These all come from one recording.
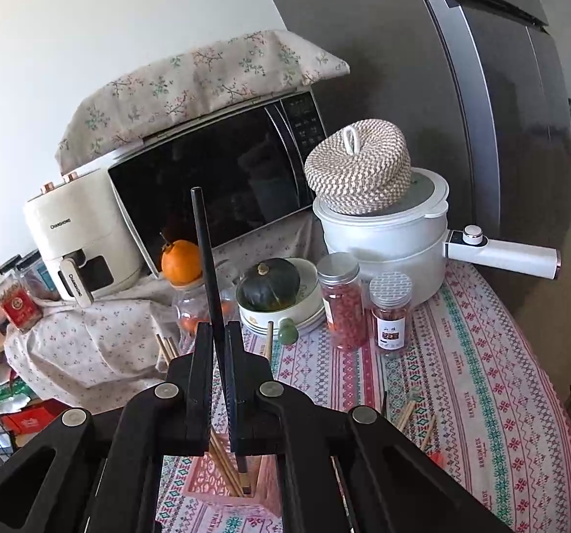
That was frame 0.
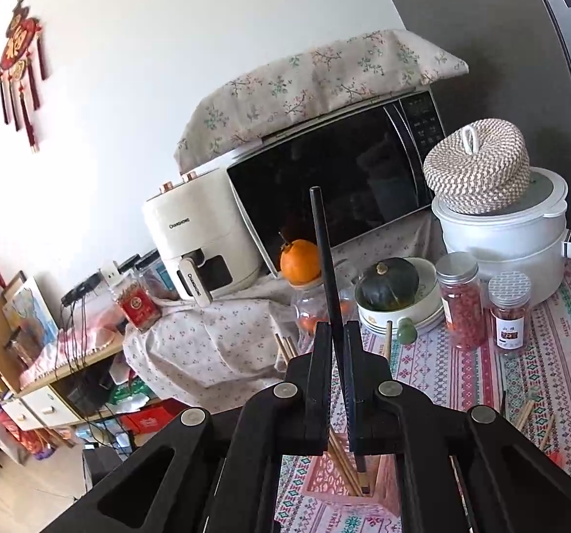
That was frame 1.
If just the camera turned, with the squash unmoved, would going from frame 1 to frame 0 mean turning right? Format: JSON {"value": "yes"}
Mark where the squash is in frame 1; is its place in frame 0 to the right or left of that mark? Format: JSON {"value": "left"}
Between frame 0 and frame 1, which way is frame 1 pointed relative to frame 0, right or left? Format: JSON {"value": "left"}
